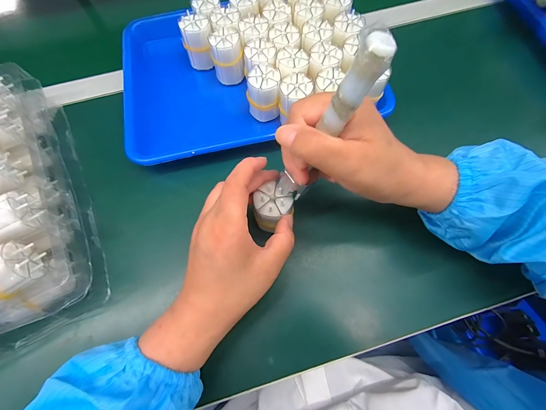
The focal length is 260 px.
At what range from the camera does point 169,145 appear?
1.061 ft

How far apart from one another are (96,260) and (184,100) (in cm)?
23.9

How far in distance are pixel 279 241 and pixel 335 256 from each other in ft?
0.351

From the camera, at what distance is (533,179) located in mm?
182

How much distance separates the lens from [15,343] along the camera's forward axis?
24.9cm

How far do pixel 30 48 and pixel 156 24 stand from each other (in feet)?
5.153

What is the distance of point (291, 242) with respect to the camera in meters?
0.229

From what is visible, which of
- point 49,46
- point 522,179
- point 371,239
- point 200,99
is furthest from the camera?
point 49,46

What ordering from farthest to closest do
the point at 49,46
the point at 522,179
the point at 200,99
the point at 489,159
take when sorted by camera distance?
the point at 49,46, the point at 200,99, the point at 489,159, the point at 522,179

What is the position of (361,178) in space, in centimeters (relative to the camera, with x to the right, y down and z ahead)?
(6.1, -1.9, 18.0)

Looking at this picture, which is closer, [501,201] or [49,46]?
[501,201]

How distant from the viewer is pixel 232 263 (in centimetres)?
19.6

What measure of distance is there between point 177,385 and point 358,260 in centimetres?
21.3

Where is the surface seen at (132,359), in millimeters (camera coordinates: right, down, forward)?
(-106, 117, 196)

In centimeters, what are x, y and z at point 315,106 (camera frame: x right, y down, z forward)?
(2.9, -6.9, 18.0)

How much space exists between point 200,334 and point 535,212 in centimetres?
27.5

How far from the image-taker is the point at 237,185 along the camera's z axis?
8.11 inches

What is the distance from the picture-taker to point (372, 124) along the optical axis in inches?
6.96

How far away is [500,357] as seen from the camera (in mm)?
481

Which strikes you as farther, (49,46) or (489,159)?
(49,46)

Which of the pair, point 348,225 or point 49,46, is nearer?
point 348,225

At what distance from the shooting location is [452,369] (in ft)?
0.836

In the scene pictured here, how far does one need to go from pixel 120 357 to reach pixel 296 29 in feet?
1.258
